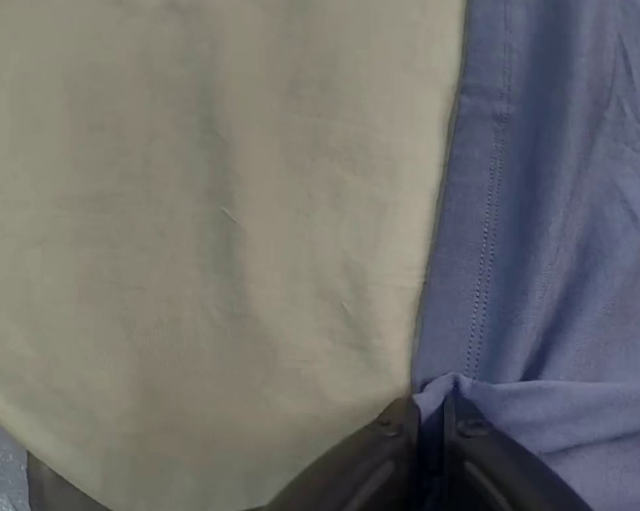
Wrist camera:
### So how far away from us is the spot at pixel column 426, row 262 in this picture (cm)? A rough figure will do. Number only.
12

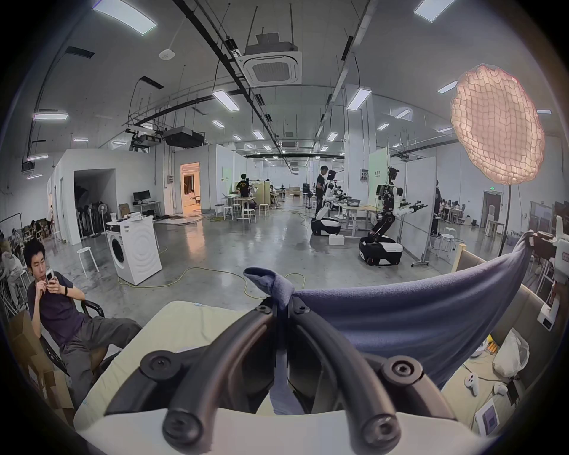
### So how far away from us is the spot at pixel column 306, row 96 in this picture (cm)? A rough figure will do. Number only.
489

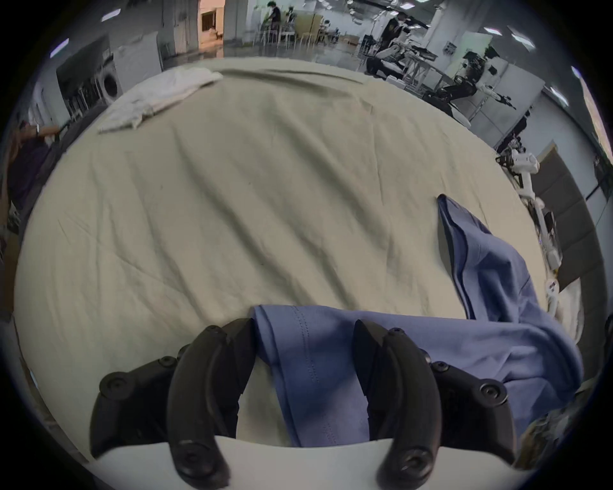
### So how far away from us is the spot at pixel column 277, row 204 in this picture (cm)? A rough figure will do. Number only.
13

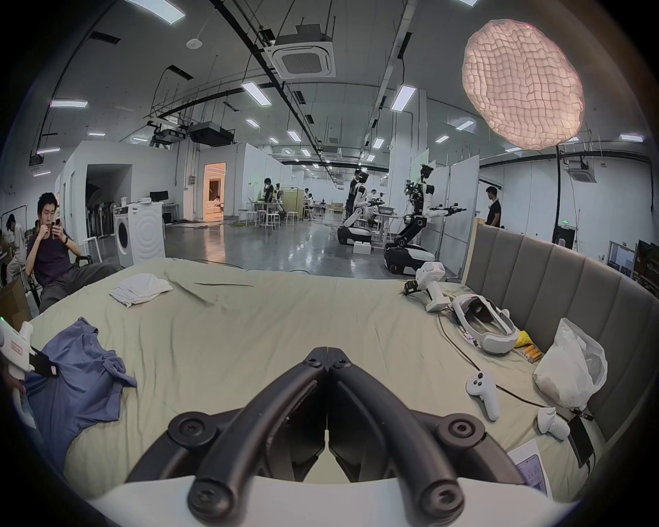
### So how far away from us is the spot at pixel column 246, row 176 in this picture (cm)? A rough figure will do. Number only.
608

